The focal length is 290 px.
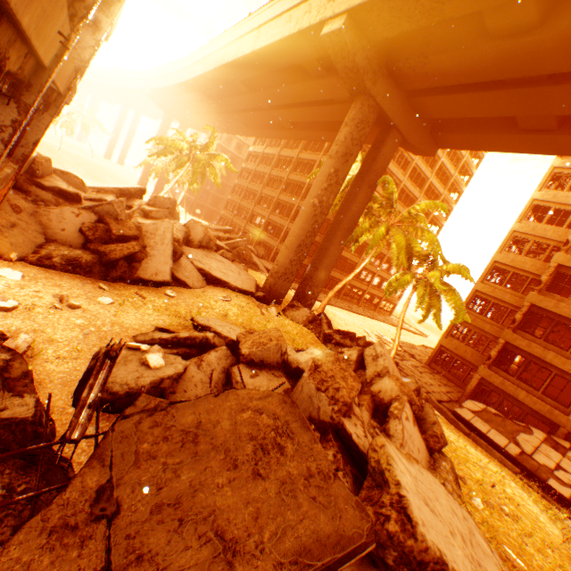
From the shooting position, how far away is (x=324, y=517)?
306 centimetres

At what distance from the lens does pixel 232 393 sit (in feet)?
14.8

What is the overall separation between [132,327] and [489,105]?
1934cm

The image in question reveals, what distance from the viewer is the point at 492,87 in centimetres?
1377

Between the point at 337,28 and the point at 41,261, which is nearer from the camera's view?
the point at 41,261

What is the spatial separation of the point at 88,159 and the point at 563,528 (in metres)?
73.9

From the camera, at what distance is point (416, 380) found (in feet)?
42.9

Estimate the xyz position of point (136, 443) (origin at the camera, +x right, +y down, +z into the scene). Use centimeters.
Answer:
(-186, 198, 358)

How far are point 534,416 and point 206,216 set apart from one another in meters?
64.5

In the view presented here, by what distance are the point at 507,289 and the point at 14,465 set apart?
31.0m

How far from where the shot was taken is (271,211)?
133ft

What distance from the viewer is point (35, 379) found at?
523 cm

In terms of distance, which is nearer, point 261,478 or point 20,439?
point 261,478

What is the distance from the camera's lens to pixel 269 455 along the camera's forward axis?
3.66 m

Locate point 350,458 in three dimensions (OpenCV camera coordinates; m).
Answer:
(1.24, 3.30, 5.45)

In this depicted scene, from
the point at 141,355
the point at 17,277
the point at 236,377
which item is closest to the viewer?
the point at 141,355

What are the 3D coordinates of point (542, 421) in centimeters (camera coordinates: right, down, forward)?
(1592, 841, 1766)

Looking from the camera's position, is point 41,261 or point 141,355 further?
point 41,261

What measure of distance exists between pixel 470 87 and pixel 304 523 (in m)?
19.4

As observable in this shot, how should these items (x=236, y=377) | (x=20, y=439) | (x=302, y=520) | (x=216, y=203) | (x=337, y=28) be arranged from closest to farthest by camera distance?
1. (x=302, y=520)
2. (x=20, y=439)
3. (x=236, y=377)
4. (x=337, y=28)
5. (x=216, y=203)

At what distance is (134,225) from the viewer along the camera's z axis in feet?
40.2

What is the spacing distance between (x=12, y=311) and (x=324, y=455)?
763 cm

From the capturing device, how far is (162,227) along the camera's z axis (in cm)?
1341
